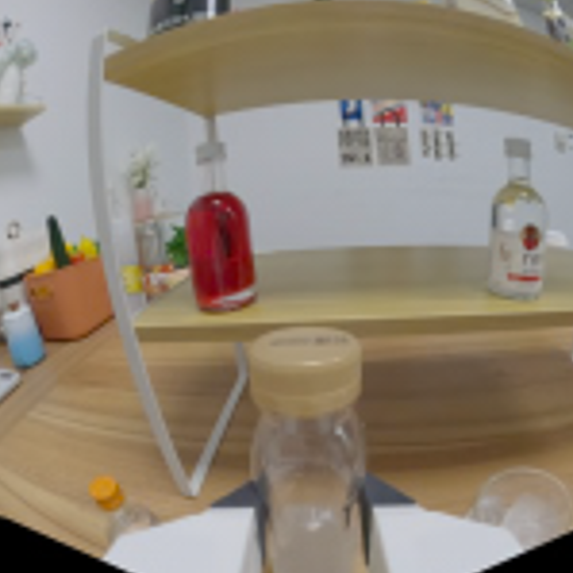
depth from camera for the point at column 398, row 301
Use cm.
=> 18.3 cm
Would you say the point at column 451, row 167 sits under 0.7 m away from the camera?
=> no
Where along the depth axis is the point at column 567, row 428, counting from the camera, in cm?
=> 22.9 cm
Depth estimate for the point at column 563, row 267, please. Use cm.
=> 23.2 cm
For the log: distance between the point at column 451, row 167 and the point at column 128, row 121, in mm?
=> 1769 mm
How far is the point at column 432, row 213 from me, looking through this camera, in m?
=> 1.854 m
